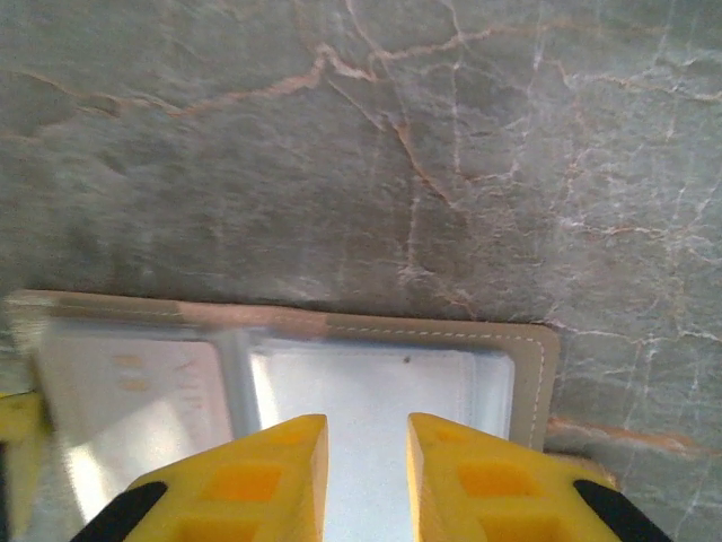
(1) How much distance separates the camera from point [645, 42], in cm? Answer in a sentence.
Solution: The distance from the camera to point [645, 42] is 8.7 cm.
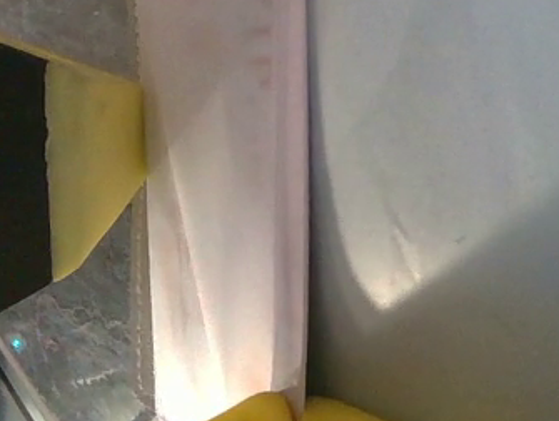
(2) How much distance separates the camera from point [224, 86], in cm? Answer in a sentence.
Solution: The distance from the camera to point [224, 86] is 10.5 cm.
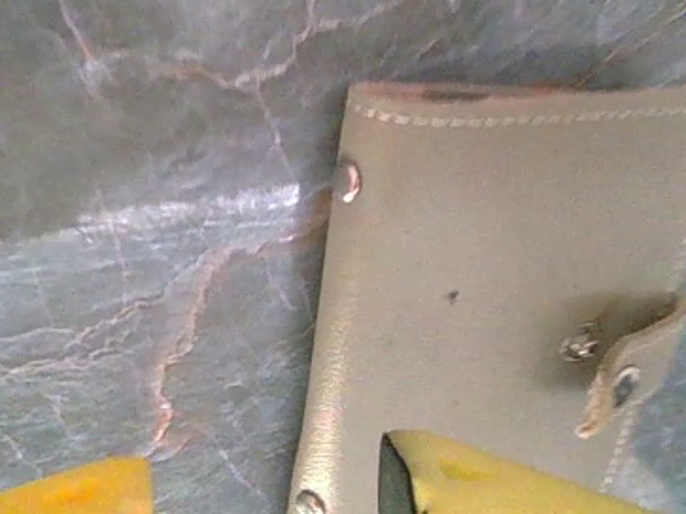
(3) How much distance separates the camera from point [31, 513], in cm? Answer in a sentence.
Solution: The distance from the camera to point [31, 513] is 7.2 cm.
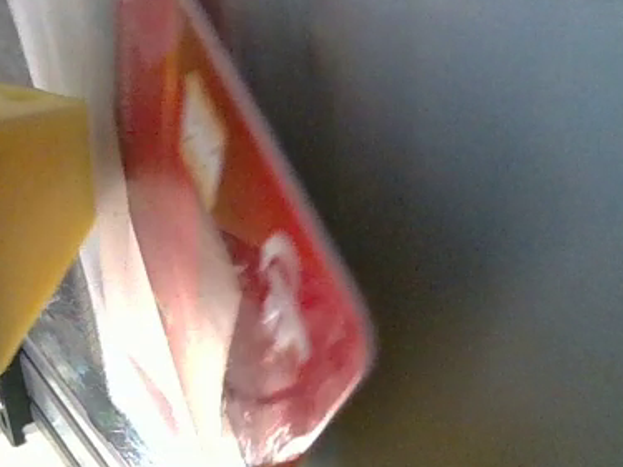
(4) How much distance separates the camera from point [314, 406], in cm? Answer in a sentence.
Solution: The distance from the camera to point [314, 406] is 7.1 cm.
